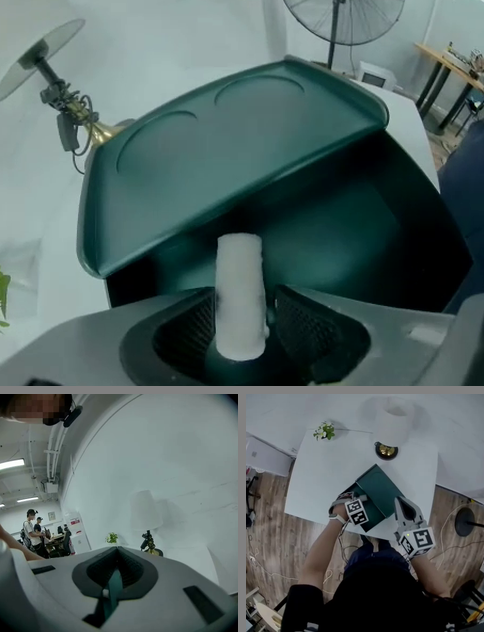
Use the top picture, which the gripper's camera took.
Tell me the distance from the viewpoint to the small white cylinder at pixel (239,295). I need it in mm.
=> 91
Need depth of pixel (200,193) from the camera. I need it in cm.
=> 9.7
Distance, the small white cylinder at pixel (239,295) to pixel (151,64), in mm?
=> 536
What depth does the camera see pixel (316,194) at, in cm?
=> 14.9
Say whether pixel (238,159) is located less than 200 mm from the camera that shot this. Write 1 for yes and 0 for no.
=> 1
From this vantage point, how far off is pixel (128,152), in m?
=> 0.133
